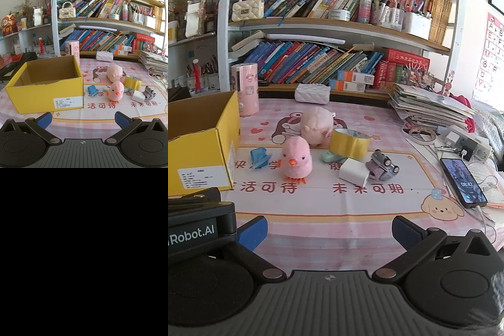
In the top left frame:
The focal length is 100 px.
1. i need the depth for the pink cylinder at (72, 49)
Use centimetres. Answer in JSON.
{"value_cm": 50.8}
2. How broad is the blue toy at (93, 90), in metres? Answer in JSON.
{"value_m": 0.038}
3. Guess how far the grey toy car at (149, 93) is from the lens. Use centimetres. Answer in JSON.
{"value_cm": 30.9}
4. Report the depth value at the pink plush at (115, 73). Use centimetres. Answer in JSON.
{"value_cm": 40.1}
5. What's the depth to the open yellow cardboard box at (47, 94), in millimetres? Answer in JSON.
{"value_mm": 257}
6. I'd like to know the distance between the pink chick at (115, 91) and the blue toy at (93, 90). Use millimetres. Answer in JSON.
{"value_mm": 100}
